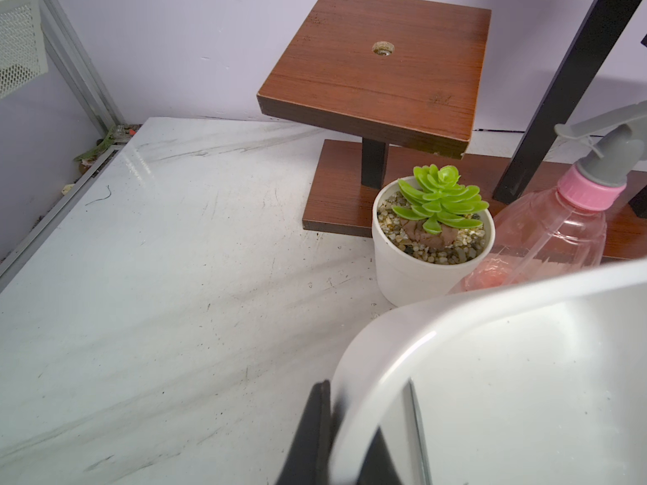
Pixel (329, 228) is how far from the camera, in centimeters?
31.4 cm
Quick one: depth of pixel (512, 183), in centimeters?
29.9 cm
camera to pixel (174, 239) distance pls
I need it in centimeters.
32.5 cm
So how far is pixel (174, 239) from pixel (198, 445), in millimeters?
196 mm
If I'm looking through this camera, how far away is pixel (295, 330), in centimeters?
25.4 cm
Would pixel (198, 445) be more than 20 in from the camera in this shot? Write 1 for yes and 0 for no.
0
